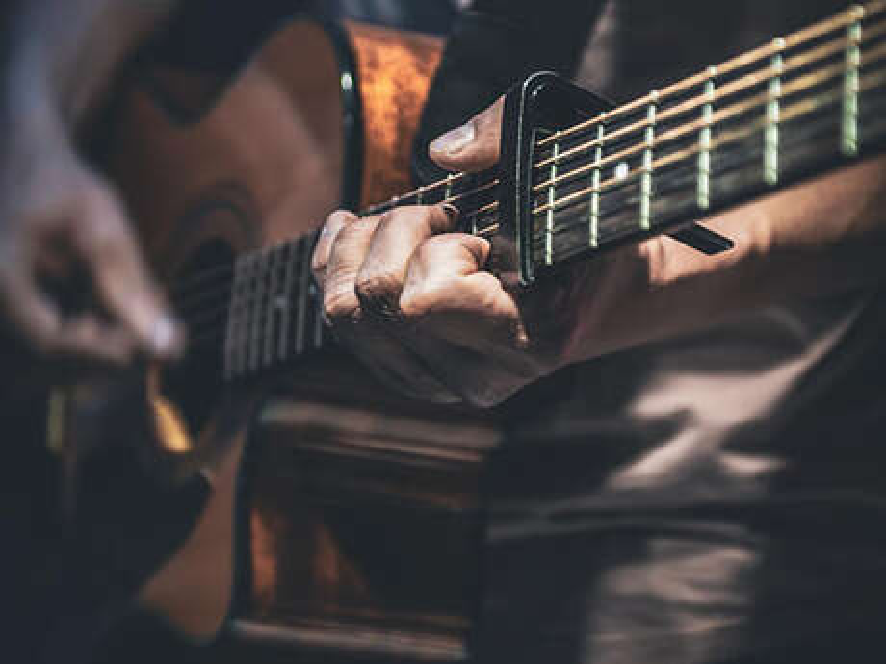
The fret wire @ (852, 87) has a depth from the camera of 49.2 cm.
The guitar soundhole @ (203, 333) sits 89.2 cm from the camera.
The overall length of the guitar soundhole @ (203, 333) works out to 10.5 cm.
